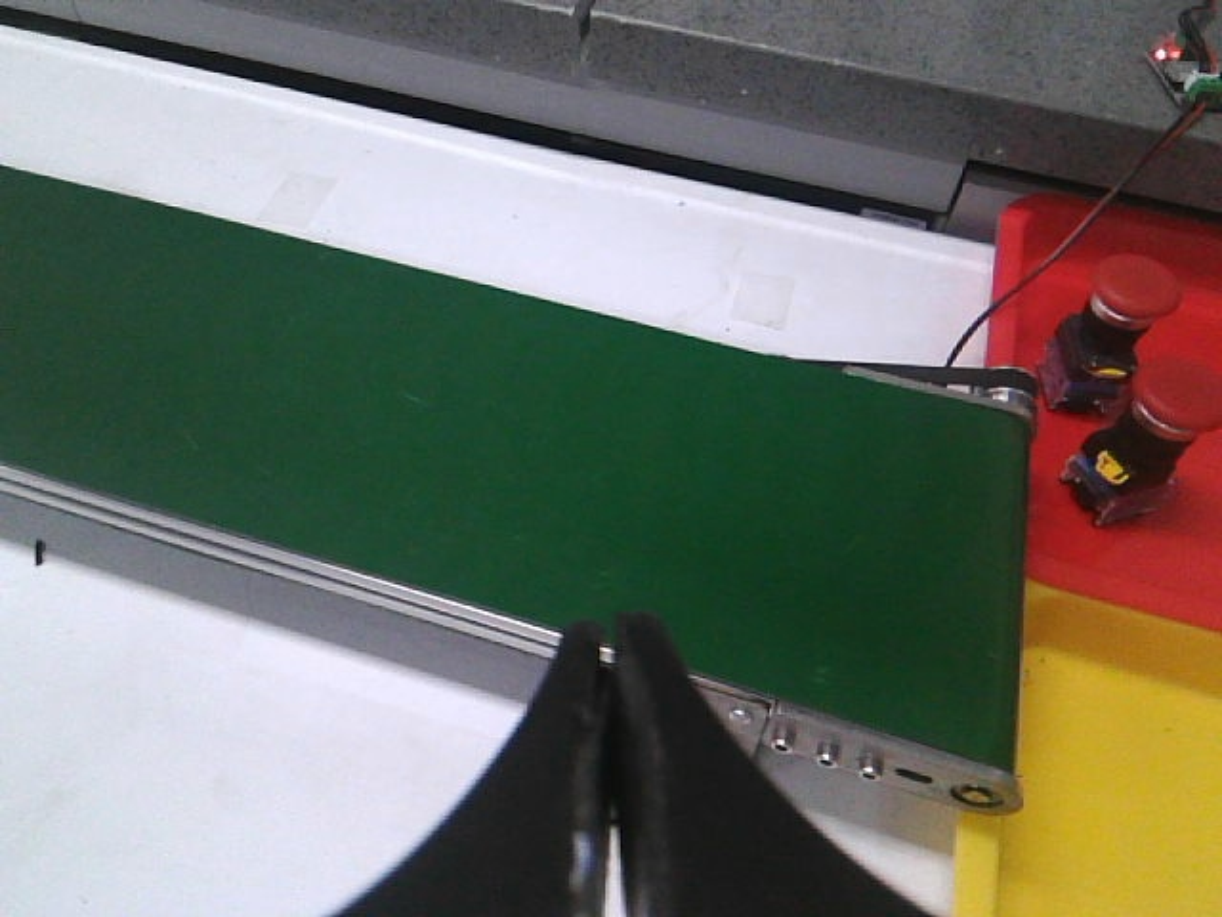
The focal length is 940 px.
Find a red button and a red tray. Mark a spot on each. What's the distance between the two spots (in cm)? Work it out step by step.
Red button: pixel (1135, 285), depth ≈ 42.0 cm
Red tray: pixel (1156, 562), depth ≈ 42.1 cm
Difference across the image ≈ 12.3 cm
Depth difference = 42.1 − 42.0 = 0.1 cm
Total distance = √(difference across the image² + depth difference²) = √(12.3² + 0.1²) = 12.3 cm
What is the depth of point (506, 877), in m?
0.064
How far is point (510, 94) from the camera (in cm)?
58.0
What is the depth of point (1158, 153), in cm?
46.8
